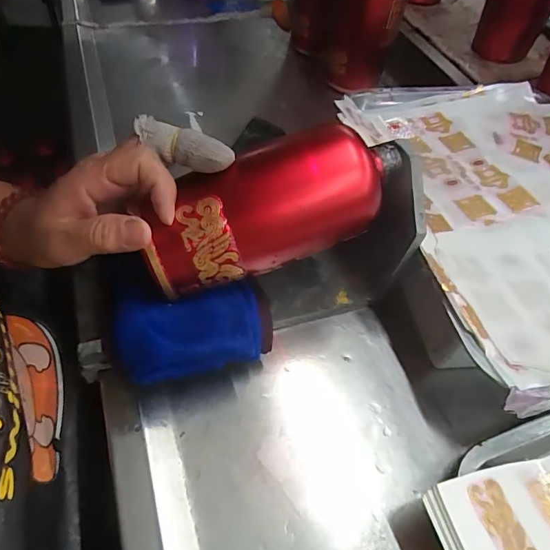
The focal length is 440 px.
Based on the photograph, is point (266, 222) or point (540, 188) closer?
point (266, 222)

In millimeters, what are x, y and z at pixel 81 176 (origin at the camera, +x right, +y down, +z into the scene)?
(-115, -58, 250)

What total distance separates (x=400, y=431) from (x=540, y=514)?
92mm

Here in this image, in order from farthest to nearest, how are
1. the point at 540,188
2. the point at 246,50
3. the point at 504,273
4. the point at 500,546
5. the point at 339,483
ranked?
the point at 246,50
the point at 540,188
the point at 504,273
the point at 339,483
the point at 500,546

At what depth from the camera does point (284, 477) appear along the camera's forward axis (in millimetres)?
300

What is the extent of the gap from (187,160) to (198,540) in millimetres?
232

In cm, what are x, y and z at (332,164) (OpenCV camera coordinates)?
(3.8, -7.5, 29.3)

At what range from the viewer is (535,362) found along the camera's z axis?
29.8 cm

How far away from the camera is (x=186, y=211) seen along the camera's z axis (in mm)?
268

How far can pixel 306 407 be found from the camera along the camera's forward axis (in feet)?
1.084

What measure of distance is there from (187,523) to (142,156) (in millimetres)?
225

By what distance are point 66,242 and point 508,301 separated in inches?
11.96

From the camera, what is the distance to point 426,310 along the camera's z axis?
35.6 cm

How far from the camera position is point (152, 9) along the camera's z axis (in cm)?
72.4

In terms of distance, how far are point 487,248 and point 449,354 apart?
0.300ft

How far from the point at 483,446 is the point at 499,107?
37.7cm

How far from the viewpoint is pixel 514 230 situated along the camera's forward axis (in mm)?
385

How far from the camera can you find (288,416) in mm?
325

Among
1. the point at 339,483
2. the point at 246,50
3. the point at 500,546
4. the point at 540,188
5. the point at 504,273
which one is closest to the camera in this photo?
the point at 500,546

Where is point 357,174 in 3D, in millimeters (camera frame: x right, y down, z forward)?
(55, -70, 299)

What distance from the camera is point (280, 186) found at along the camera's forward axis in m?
0.285

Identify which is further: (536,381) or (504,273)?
(504,273)

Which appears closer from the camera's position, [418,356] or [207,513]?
[207,513]
